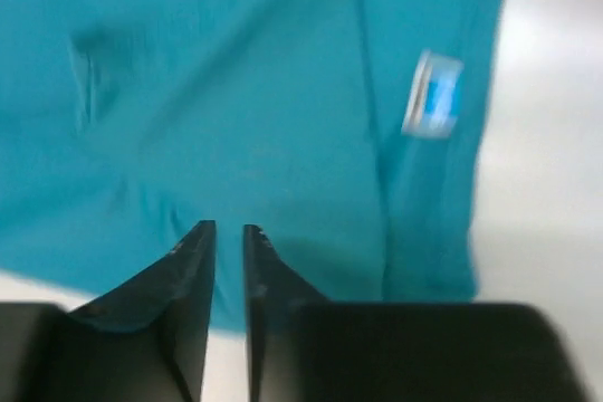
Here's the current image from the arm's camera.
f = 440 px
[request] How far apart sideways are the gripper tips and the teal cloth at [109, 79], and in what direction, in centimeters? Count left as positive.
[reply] 6.9
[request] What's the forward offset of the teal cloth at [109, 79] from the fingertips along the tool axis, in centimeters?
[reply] 11.4
